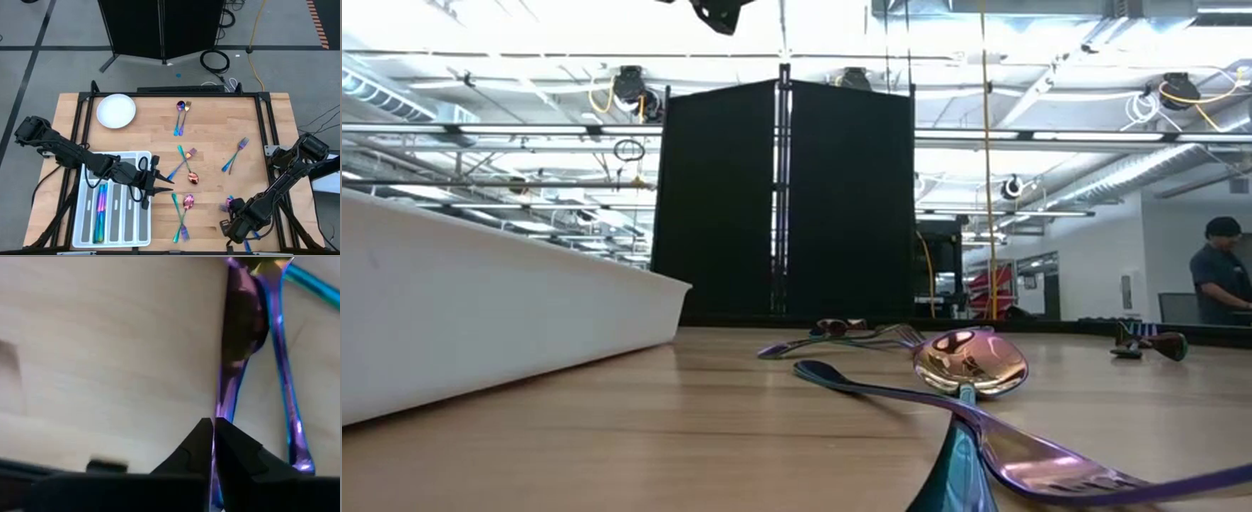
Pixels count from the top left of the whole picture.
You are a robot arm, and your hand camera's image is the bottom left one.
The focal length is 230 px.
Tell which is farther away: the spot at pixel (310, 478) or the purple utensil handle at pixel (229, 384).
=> The purple utensil handle at pixel (229, 384) is further.
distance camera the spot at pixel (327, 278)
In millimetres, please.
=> Estimated at 77 mm.
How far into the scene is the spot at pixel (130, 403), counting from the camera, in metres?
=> Around 0.121 m.
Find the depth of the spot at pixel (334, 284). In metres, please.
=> 0.078 m, roughly.
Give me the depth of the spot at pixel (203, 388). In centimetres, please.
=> It's 11.1 cm away.
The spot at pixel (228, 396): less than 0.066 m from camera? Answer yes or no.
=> no
